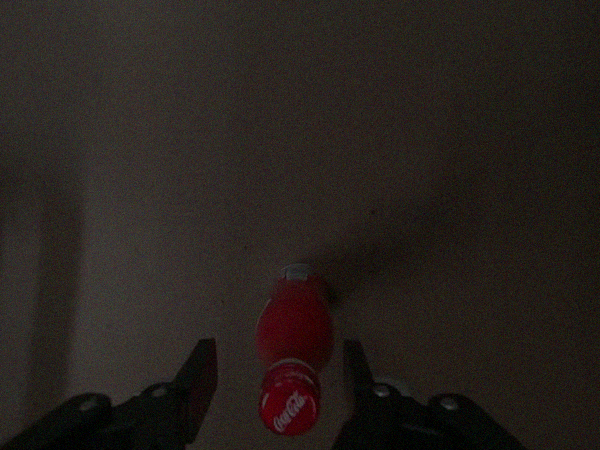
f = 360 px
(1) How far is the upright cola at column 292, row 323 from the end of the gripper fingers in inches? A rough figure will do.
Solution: 2 inches
